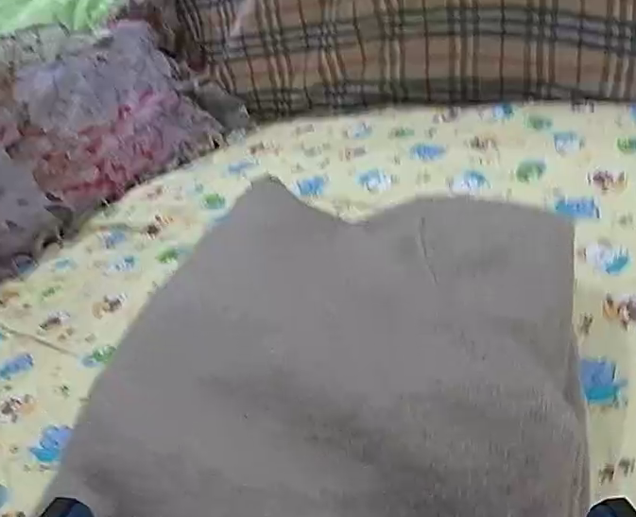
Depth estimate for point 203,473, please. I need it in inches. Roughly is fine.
8 inches
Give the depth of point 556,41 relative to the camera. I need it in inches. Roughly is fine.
19 inches
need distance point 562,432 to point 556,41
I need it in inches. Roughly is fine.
17 inches
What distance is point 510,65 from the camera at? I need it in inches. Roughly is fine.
21 inches
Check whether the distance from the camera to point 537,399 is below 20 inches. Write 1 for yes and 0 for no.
1
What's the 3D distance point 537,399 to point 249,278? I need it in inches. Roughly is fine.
7 inches
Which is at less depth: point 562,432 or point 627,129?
Point 562,432
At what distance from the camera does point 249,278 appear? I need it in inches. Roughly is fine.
12 inches
